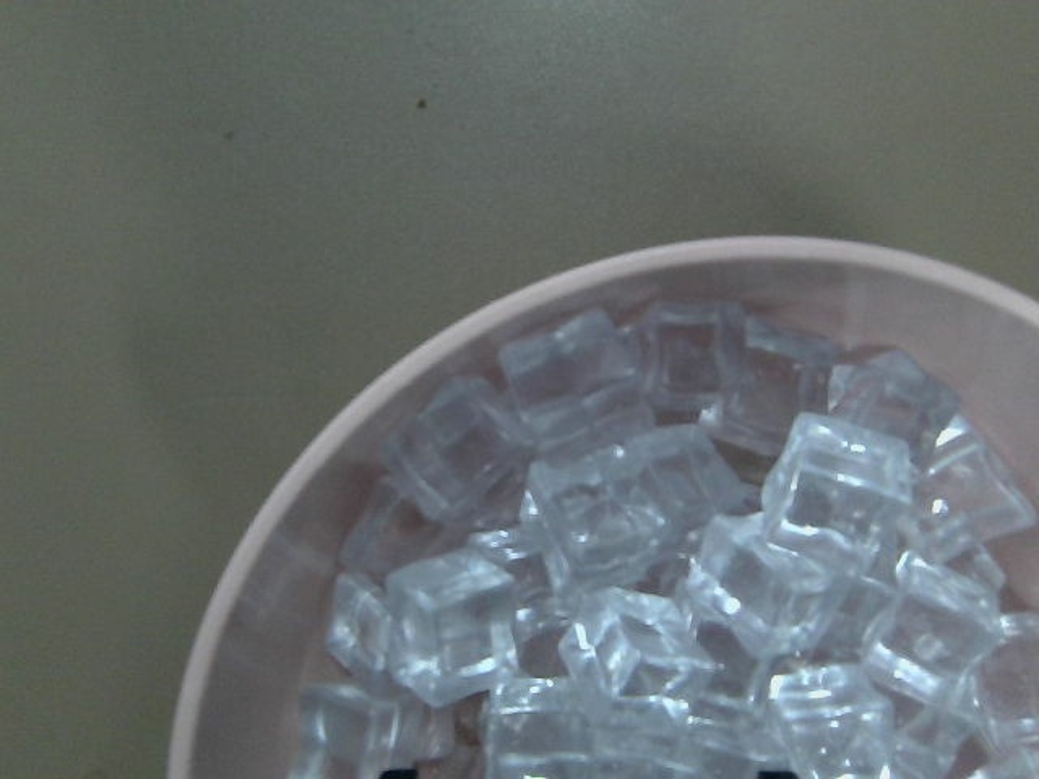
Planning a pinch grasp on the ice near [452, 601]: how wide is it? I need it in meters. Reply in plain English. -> Best guess: 0.025m.
